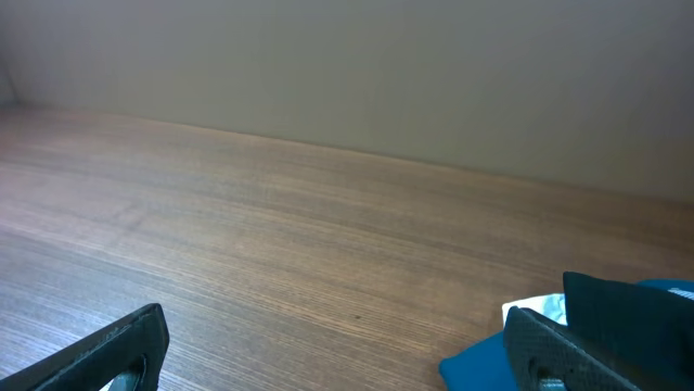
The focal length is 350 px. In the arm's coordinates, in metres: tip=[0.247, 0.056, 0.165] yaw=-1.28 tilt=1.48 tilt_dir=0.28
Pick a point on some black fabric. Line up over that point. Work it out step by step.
Black fabric: pixel (634, 319)
Where the gripper would land: below the picture
Error right in the picture ≈ 0.238 m
Error up in the picture ≈ 0.127 m
Picture right, in the arm's axes = (cos(yaw), sin(yaw)) = (cos(-1.28), sin(-1.28)) = (0.287, -0.958)
Picture up, in the arm's axes = (-sin(yaw), cos(yaw)) = (0.958, 0.287)
Move = error right × picture right + error up × picture up = 0.238 × (0.287, -0.958) + 0.127 × (0.958, 0.287) = (0.190, -0.192) m
New position = tip + move = (0.247, 0.056) + (0.190, -0.192) = (0.437, -0.136) m
Distance to move = √(0.190² + (-0.192)²) = 0.270 m
Lined up to begin with (within 0.02 m)? 0.270 ≥ 0.02, so no
